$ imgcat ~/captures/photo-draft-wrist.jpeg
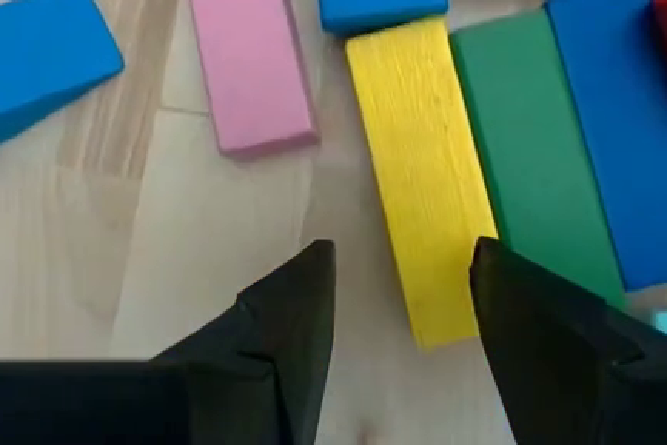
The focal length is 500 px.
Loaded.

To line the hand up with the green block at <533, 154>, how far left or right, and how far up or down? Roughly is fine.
Right 3 cm; up 2 cm.
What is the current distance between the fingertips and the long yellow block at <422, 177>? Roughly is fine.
2 cm.
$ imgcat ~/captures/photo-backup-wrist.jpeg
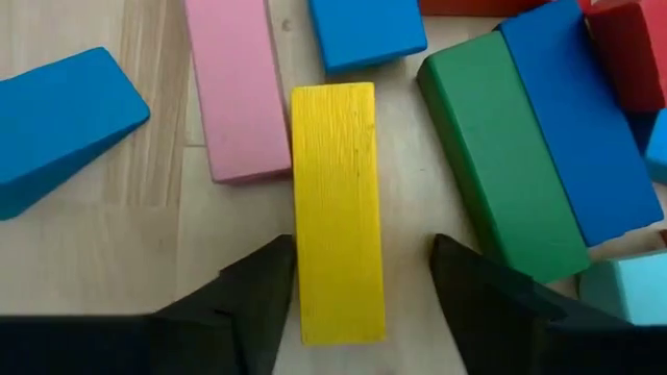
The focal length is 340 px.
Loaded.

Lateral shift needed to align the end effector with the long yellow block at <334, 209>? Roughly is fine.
Left 1 cm.
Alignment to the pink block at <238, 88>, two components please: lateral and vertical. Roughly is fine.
Left 4 cm; up 5 cm.
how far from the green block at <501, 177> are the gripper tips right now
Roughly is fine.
5 cm.
